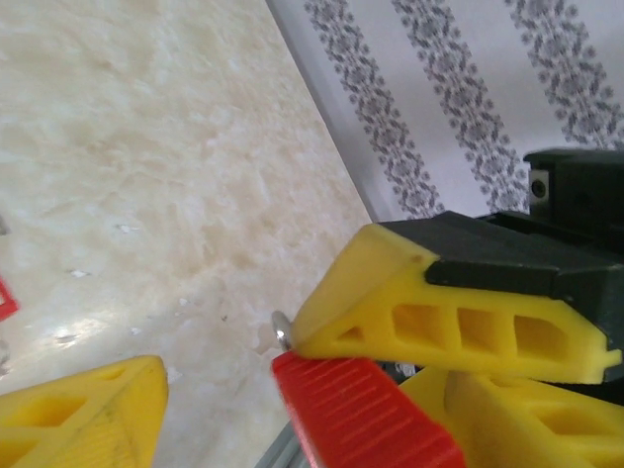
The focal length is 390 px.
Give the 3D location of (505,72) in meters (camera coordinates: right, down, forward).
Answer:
(0.288, -0.239, 0.580)

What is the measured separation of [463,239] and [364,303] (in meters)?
0.030

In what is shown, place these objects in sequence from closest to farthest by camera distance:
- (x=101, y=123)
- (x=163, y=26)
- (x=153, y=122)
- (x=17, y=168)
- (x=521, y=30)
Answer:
(x=17, y=168) → (x=101, y=123) → (x=153, y=122) → (x=163, y=26) → (x=521, y=30)

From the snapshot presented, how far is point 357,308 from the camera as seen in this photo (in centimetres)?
8.3

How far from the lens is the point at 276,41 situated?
24.81 inches

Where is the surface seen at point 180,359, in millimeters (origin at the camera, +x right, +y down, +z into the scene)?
(-100, 95, 291)

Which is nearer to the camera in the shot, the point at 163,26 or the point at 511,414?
the point at 511,414

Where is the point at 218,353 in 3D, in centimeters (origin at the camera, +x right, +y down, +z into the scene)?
(-7.8, 10.0, 32.1)

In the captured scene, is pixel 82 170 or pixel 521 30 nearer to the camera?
pixel 82 170

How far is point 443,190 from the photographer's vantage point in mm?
666

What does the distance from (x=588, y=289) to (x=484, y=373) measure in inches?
1.04

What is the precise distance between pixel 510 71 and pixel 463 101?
74mm

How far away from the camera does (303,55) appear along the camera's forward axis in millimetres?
705

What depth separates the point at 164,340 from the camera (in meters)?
0.287

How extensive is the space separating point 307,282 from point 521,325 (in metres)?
0.380

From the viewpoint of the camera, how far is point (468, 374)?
0.278 feet

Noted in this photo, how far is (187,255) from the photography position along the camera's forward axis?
33.2cm

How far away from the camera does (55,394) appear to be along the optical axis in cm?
7.1

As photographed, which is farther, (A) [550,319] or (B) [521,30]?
(B) [521,30]

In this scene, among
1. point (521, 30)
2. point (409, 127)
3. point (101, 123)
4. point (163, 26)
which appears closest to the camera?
point (101, 123)

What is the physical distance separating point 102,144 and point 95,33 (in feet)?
0.380

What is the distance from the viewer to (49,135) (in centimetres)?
27.2

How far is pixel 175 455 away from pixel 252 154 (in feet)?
1.048
